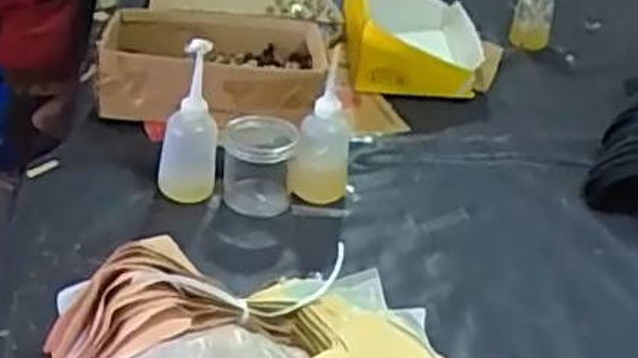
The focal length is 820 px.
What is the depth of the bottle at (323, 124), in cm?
94.7
